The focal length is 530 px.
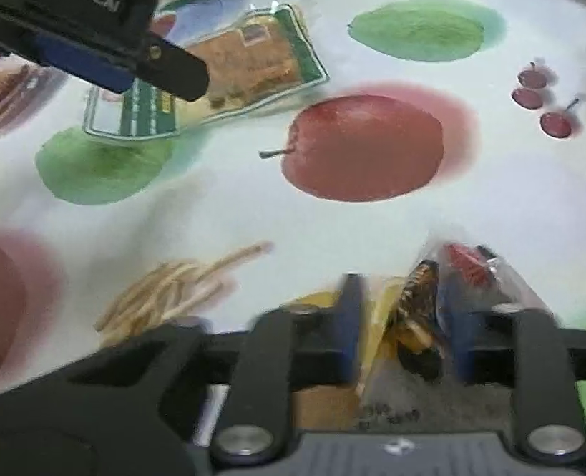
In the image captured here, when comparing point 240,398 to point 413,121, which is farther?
point 413,121

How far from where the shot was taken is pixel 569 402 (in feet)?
0.202

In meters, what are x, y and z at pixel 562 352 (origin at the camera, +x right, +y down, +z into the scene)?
(0.041, 0.019, 0.075)

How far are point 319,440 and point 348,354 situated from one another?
0.031 meters

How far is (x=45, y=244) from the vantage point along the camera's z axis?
250 millimetres

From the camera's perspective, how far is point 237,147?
279 mm

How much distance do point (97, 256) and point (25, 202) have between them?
71 millimetres

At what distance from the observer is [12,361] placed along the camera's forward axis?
20.7 centimetres

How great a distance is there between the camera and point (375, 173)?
25.4 centimetres

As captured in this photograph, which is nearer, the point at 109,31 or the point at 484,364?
the point at 484,364

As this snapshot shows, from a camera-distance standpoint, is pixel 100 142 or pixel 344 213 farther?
pixel 100 142

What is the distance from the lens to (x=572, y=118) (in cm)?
26.0

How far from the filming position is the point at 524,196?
230 millimetres

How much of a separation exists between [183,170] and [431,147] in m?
0.129

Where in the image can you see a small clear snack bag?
[450, 269]

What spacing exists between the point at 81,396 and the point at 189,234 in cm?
17.7

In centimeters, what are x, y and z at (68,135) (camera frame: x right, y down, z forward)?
(-14.2, -5.8, 30.7)

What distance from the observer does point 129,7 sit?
13.6 centimetres
